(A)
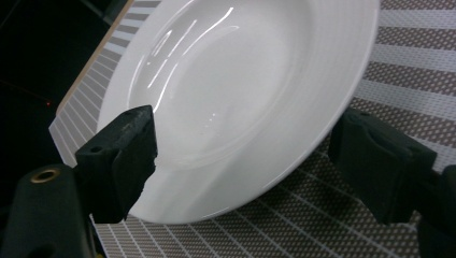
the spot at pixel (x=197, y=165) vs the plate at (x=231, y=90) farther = the plate at (x=231, y=90)
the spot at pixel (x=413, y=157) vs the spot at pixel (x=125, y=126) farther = the spot at pixel (x=125, y=126)
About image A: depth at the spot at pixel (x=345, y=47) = 10.0 centimetres
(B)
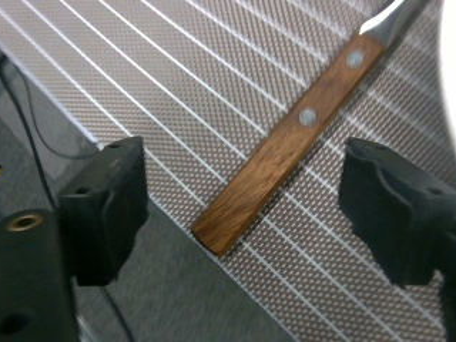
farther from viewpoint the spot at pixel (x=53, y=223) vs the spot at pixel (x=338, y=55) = the spot at pixel (x=338, y=55)
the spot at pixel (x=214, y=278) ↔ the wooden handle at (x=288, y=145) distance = 79.4 centimetres
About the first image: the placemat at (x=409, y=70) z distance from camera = 11.1 centimetres
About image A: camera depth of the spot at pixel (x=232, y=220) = 13.1 centimetres
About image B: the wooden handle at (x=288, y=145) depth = 11.5 centimetres
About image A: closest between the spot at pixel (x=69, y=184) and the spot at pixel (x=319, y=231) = the spot at pixel (x=69, y=184)
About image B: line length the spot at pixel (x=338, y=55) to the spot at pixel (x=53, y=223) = 11.0 centimetres
